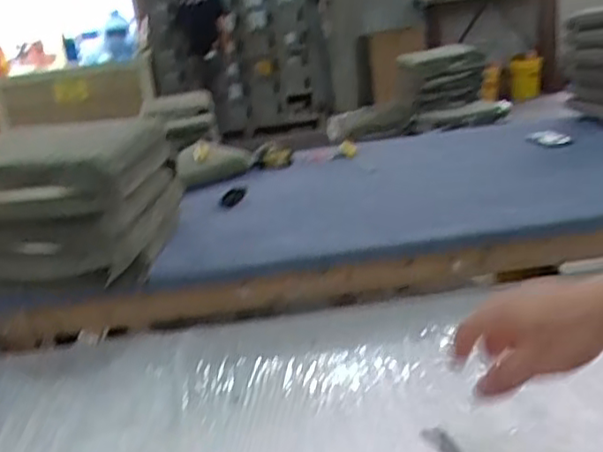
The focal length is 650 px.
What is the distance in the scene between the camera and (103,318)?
1492 mm

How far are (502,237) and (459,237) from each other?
99mm

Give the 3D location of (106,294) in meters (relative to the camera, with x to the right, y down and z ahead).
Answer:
(-0.428, 0.150, 1.415)

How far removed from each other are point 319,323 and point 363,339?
11.3 centimetres

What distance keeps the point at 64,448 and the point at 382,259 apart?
793 millimetres

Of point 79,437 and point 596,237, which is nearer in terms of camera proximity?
point 79,437

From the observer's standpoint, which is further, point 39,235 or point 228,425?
point 39,235

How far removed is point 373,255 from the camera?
1.519 meters

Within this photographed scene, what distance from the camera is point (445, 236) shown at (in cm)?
148.3

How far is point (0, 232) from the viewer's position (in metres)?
1.375

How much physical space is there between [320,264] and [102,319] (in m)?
0.522

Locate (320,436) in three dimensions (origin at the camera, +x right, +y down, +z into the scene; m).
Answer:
(0.031, 0.349, 1.084)

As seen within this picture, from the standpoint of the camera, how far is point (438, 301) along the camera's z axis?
1.489 meters

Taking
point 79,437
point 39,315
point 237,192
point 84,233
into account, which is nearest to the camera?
point 79,437

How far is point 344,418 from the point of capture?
44.63 inches

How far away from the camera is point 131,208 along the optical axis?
4.624 feet

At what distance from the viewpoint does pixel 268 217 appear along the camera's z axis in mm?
1712

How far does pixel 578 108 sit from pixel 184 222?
4.599 feet

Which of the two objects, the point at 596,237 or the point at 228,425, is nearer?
the point at 228,425

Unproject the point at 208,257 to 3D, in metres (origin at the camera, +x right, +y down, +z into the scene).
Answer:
(-0.239, 0.081, 1.676)

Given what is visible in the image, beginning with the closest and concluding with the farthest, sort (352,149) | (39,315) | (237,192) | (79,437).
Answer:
(79,437) → (39,315) → (237,192) → (352,149)

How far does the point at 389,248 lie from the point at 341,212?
25.1cm

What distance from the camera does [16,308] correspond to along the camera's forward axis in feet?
4.833
